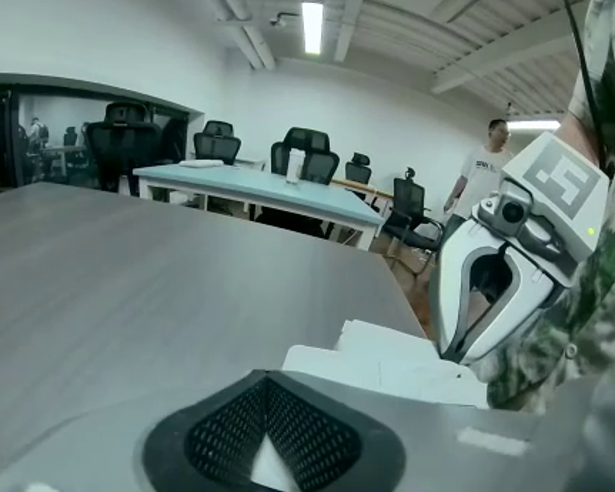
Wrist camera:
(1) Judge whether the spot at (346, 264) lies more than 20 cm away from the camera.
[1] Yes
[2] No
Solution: 1
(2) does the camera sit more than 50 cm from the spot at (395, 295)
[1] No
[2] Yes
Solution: 1
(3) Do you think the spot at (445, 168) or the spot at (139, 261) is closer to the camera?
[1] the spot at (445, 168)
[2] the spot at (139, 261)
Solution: 2
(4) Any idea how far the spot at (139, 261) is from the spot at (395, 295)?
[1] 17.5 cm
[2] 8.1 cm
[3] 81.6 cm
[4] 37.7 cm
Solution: 4
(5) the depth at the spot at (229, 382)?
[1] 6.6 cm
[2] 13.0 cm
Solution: 2
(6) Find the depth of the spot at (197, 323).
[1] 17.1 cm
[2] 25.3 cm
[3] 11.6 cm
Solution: 1
